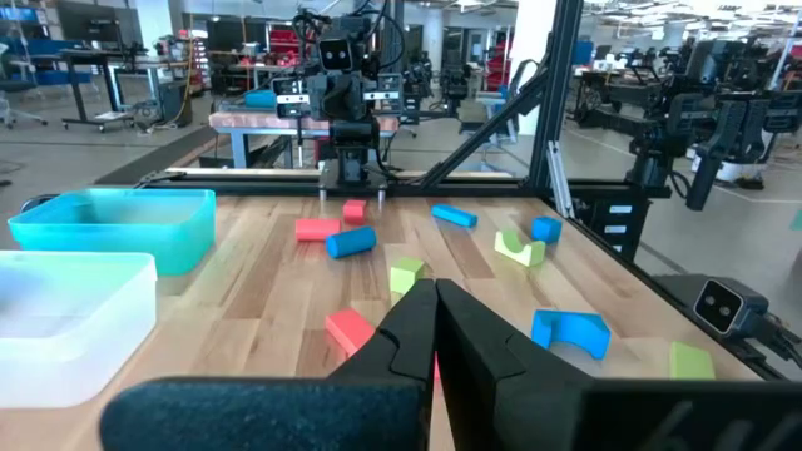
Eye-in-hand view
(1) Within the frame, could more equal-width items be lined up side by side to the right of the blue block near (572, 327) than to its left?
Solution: no
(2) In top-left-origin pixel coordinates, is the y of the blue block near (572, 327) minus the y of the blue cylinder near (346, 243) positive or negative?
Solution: positive
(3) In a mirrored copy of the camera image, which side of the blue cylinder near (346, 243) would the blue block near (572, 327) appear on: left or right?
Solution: left
